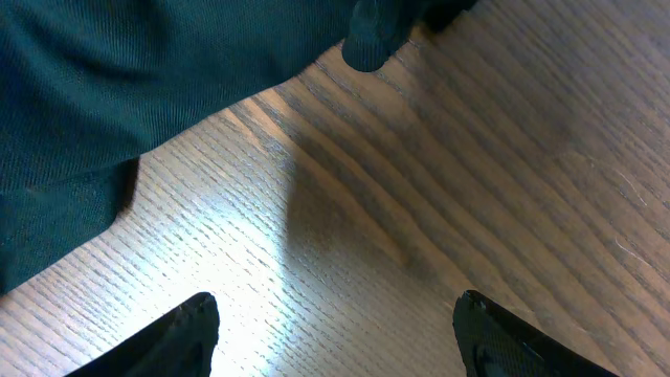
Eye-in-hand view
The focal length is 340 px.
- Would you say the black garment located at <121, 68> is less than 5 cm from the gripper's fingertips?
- no
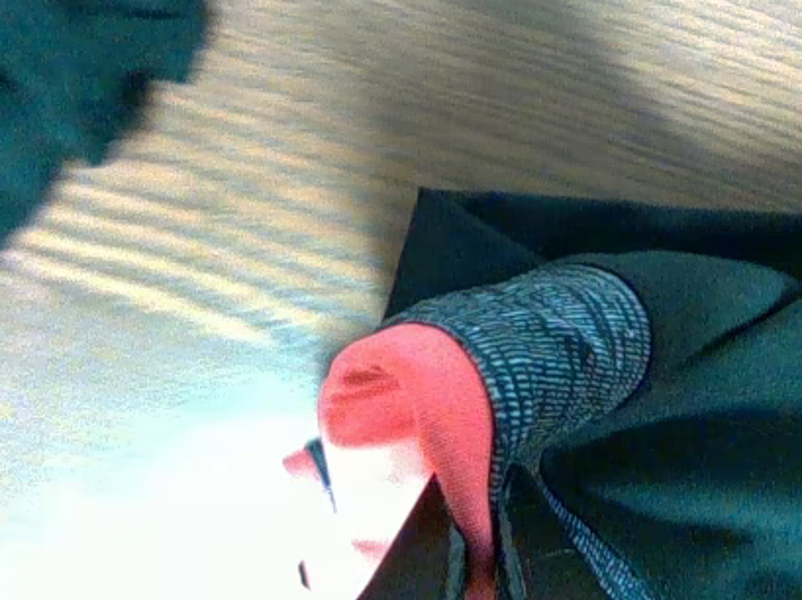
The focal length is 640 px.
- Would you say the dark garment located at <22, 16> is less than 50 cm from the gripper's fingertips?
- yes
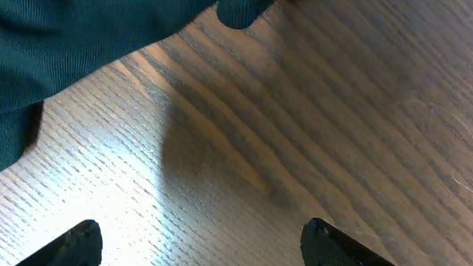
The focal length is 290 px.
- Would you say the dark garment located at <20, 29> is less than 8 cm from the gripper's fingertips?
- no
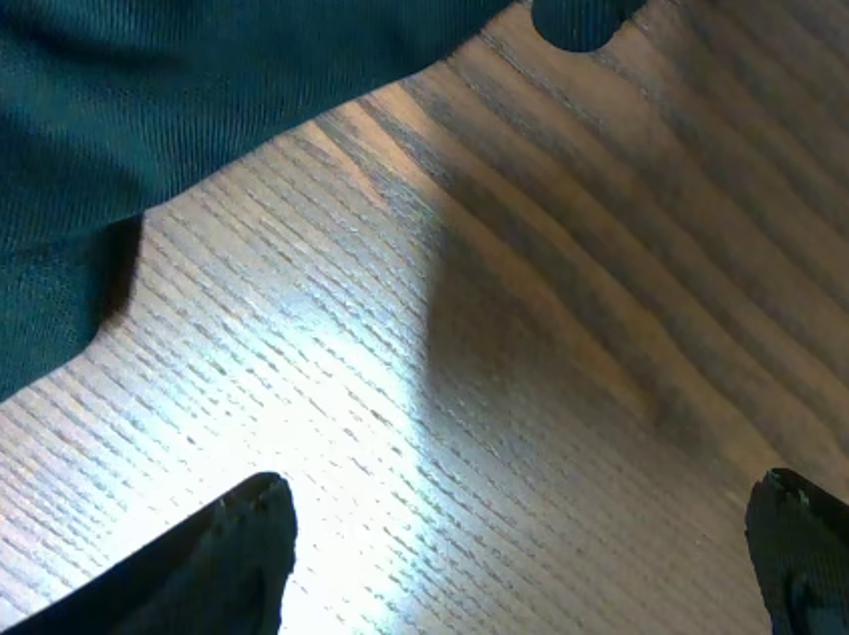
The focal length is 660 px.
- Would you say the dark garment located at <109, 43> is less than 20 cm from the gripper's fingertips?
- yes
